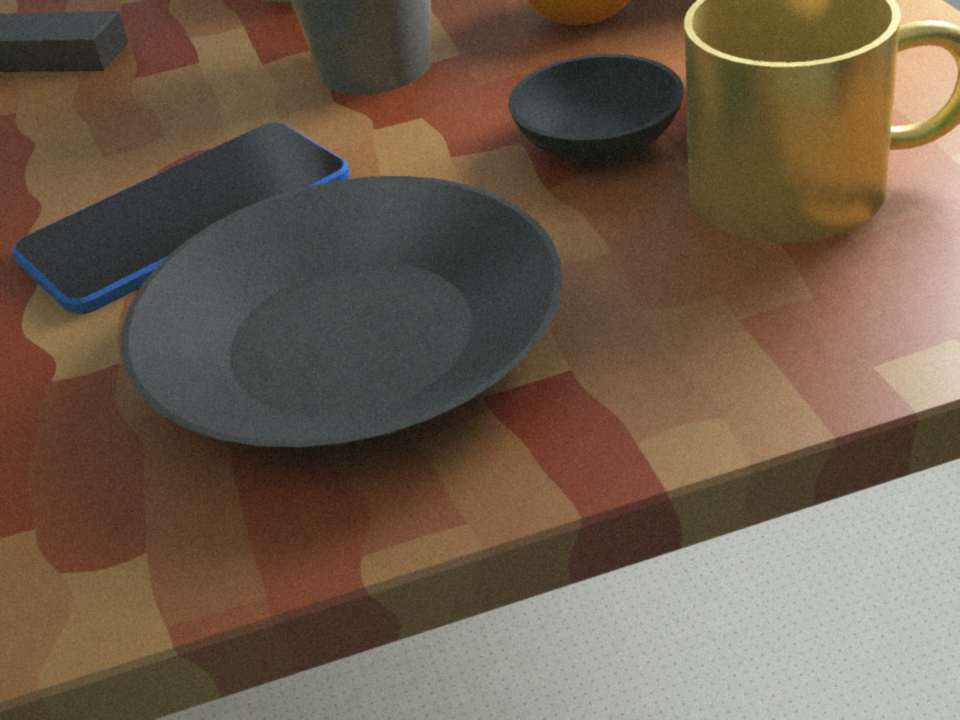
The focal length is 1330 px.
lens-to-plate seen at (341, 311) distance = 545 mm.
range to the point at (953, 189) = 566 mm.
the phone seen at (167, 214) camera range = 613 mm.
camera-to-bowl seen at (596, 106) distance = 647 mm.
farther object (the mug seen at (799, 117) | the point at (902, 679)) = The point at (902, 679).
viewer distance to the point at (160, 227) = 605 mm.
